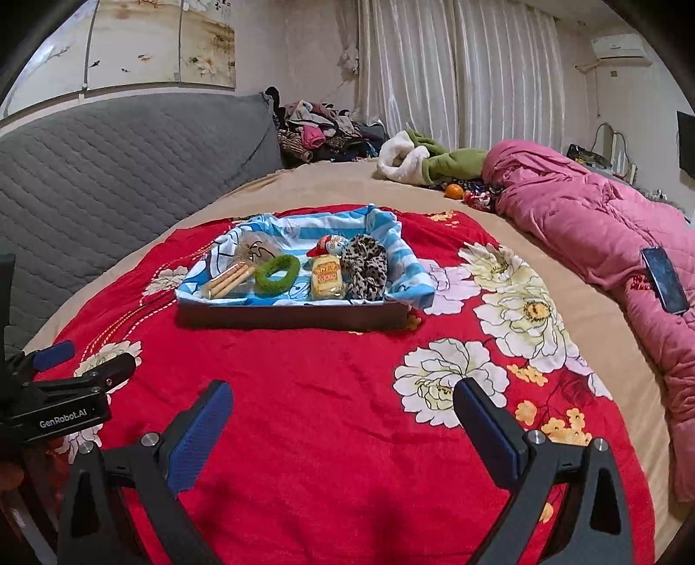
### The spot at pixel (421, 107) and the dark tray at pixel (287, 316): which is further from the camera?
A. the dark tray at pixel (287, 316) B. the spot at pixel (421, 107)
B

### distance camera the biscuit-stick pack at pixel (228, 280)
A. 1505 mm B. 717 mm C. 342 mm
C

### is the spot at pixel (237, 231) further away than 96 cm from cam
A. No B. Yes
A

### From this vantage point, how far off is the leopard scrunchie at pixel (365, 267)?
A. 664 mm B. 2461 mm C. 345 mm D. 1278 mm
C

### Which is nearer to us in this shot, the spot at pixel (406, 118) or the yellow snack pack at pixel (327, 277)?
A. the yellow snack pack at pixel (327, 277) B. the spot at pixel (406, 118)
A

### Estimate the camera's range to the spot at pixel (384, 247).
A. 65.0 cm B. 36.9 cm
B

